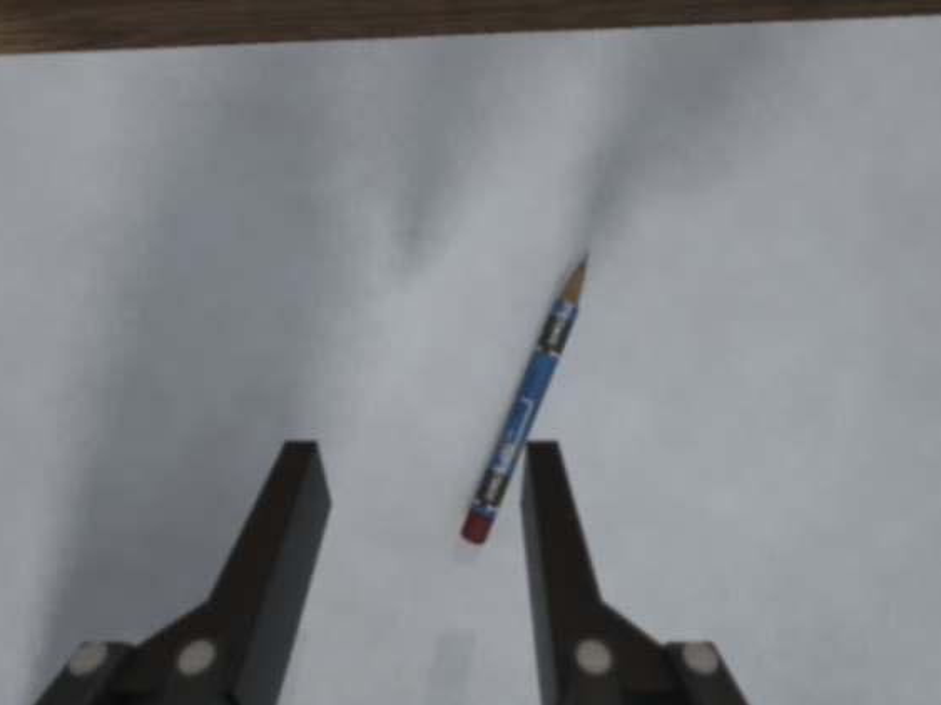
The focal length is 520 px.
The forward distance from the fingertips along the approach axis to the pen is 0.04 meters.
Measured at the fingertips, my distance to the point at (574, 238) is 0.10 meters.
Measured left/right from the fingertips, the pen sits 0.03 meters to the right.
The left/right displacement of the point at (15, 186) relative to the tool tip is 0.13 meters to the left.
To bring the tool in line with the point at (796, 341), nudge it right.
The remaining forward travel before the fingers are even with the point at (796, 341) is 0.06 meters.
